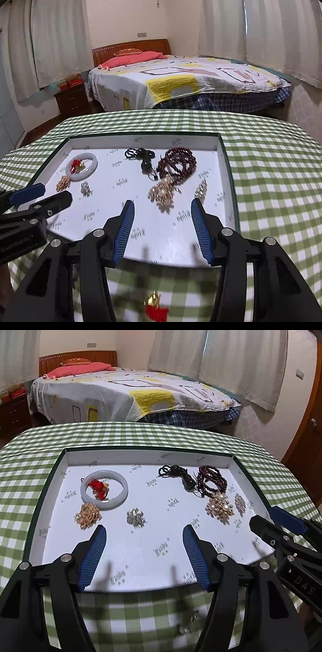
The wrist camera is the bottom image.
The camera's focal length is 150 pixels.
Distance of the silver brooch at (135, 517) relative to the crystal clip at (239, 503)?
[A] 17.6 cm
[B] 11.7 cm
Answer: A
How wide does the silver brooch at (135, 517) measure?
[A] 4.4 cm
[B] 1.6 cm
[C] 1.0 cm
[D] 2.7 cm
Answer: D
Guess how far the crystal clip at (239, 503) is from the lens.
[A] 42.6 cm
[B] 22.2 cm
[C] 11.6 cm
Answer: B
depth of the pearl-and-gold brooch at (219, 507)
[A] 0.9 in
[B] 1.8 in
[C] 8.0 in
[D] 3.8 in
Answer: C
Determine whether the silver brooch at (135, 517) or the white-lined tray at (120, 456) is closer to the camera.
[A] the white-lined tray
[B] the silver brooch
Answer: B
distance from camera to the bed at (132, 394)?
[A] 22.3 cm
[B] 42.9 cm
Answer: B
